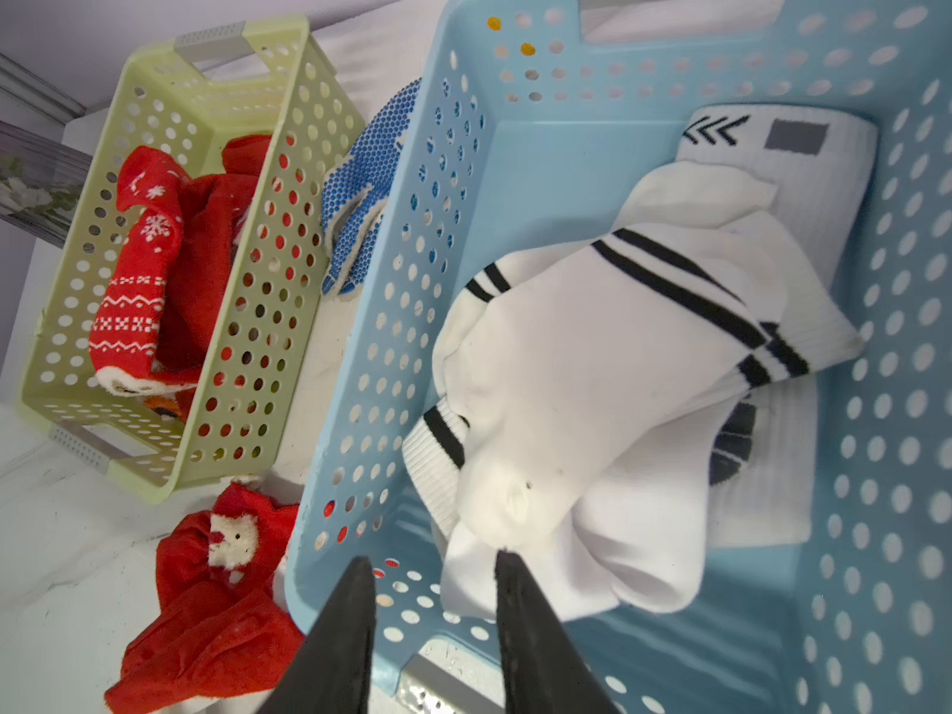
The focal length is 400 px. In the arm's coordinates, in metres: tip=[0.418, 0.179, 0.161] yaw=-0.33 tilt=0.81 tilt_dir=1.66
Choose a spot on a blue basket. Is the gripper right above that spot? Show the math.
Blue basket: at (852, 620)
Going straight down, the gripper lands at: (507, 530)
Error right in the picture ~ 0.113 m
Error up in the picture ~ -0.024 m
Picture right, in the arm's axes = (cos(yaw), sin(yaw)) = (cos(-0.33), sin(-0.33)) = (0.946, -0.324)
Picture up, in the arm's axes = (-sin(yaw), cos(yaw)) = (0.324, 0.946)
Move = error right * picture right + error up * picture up = 0.113 * (0.946, -0.324) + (-0.024) * (0.324, 0.946) = (0.099, -0.059) m
Target = tip + move = (0.418, 0.179) + (0.099, -0.059) = (0.517, 0.120) m
Length of the move = sqrt(0.099**2 + (-0.059)**2) = 0.115 m
Lined up (within 0.02 m)? 0.115 >= 0.02, so no
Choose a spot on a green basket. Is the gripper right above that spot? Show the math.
Green basket: at (178, 112)
Going straight down, the gripper lands at: (507, 530)
Error right in the picture ~ -0.300 m
Error up in the picture ~ 0.317 m
Picture right, in the arm's axes = (cos(yaw), sin(yaw)) = (cos(-0.33), sin(-0.33)) = (0.946, -0.324)
Picture up, in the arm's axes = (-sin(yaw), cos(yaw)) = (0.324, 0.946)
Move = error right * picture right + error up * picture up = -0.300 * (0.946, -0.324) + 0.317 * (0.324, 0.946) = (-0.181, 0.397) m
Target = tip + move = (0.418, 0.179) + (-0.181, 0.397) = (0.237, 0.576) m
Length of the move = sqrt((-0.181)**2 + 0.397**2) = 0.436 m
Lined up (within 0.02 m)? 0.436 >= 0.02, so no
